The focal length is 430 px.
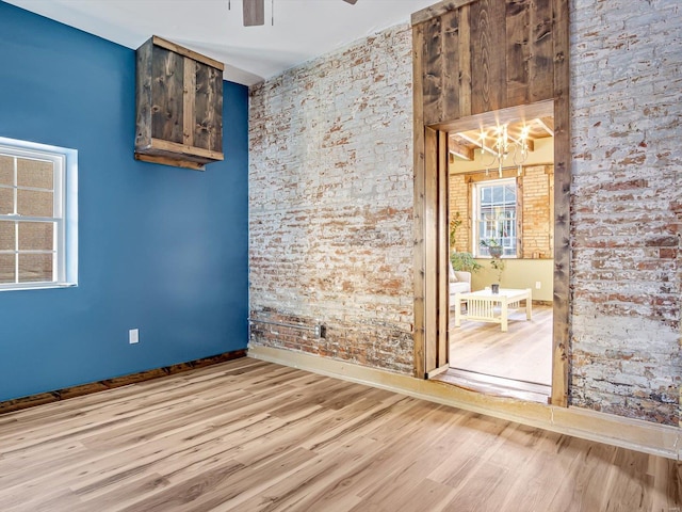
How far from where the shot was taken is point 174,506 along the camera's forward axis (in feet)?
6.61

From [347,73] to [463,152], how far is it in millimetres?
5337

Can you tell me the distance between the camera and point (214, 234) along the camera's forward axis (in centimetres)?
466

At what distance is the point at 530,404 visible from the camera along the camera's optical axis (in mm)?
2965

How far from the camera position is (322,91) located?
422 centimetres

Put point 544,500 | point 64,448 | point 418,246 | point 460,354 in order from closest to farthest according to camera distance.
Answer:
point 544,500 → point 64,448 → point 418,246 → point 460,354

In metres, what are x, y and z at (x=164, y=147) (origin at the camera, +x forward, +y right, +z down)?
(3.73, -1.54, -0.94)

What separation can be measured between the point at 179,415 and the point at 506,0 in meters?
3.86

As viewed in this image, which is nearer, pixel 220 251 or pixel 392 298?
pixel 392 298

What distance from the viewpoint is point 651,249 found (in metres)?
2.54

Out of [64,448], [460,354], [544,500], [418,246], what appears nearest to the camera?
[544,500]

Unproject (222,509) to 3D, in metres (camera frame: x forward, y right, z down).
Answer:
(1.99, -0.55, 1.18)

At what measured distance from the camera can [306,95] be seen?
438 cm

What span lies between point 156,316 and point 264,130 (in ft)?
7.52

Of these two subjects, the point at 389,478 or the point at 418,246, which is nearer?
the point at 389,478

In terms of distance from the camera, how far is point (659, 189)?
2.53 meters

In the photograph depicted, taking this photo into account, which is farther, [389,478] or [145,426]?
[145,426]

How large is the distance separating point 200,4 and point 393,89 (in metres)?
1.66

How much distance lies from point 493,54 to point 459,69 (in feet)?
0.85

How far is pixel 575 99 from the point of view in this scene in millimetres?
2803

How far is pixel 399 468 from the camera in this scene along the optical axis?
2.36 metres

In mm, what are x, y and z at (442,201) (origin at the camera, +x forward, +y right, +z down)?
(3740, 890, -480)

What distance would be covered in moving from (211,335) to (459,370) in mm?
2593
